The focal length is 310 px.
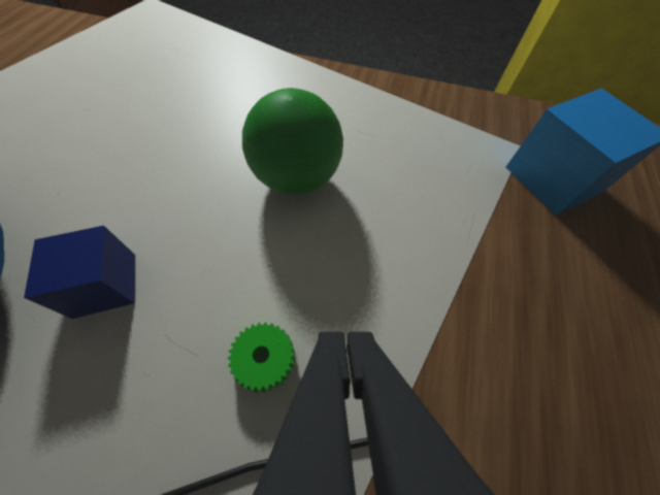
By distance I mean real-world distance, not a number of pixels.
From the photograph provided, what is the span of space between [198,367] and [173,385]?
0.56 inches

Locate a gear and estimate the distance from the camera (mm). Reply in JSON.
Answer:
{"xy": [252, 351], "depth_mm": 161}

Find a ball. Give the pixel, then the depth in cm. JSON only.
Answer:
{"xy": [292, 141], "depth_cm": 17.7}

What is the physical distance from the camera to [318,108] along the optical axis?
7.18 inches

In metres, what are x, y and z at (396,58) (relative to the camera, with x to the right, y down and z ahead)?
(0.361, -1.027, 1.701)

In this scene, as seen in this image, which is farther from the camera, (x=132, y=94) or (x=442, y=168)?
(x=132, y=94)

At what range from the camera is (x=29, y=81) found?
0.935 feet

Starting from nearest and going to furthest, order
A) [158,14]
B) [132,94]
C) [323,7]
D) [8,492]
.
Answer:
[8,492], [132,94], [158,14], [323,7]

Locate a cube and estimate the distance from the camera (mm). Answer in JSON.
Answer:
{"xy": [81, 272], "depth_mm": 158}

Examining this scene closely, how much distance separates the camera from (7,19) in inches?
13.27

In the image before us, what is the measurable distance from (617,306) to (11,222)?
1.301ft

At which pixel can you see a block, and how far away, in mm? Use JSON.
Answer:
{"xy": [582, 150], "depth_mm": 195}

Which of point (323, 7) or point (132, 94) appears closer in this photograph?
point (132, 94)

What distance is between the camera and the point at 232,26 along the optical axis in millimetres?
1813

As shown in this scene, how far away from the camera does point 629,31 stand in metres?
0.83

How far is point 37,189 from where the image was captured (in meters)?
0.23

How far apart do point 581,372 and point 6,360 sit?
1.028ft

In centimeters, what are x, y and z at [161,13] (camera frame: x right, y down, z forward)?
(-18.9, -26.2, 35.1)

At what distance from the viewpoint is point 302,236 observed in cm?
21.2

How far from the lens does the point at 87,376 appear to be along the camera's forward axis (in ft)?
0.54

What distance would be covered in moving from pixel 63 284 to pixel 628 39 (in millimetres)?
1296
